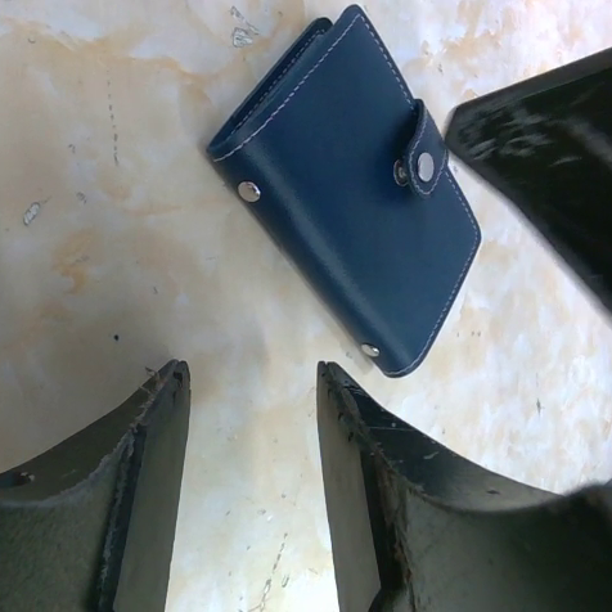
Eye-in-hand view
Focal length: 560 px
1. What's the left-right separation from the fingertips to the blue leather at x=378, y=238, in centimeters? Answer in JSON. Count right as positive.
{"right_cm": 4.2}
2. How far ahead of the fingertips is the small shiny metal snap at x=250, y=190, measured along the gripper's pointing direction, in centimeters? Answer in JSON.
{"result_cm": 4.5}
3. Quick check: fingertips to the blue leather at x=378, y=238, along the approach axis, how far, in centimeters? Answer in JSON.
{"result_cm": 5.3}
